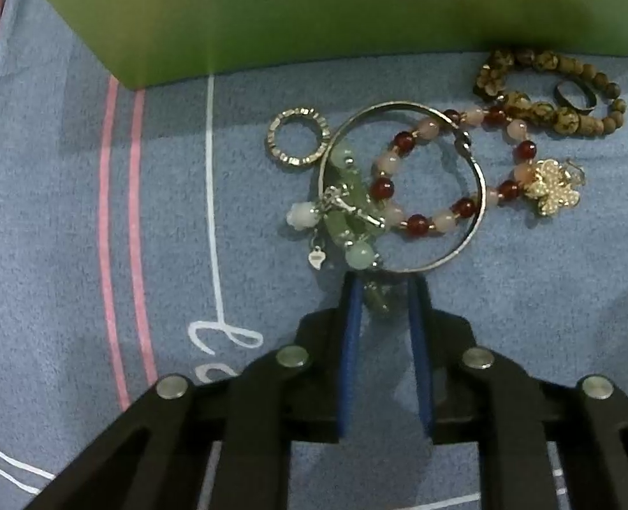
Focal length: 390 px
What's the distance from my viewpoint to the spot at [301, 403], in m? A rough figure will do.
It's 0.08 metres away.

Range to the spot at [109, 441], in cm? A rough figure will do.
The camera is 6 centimetres from the spot at [109, 441].

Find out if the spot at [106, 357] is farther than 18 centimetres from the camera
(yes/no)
No.

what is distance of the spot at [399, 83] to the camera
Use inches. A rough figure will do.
About 5 inches.

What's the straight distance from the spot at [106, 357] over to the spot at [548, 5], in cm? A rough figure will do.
Roughly 21 centimetres.

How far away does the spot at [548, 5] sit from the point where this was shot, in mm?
Estimated at 99 millimetres.

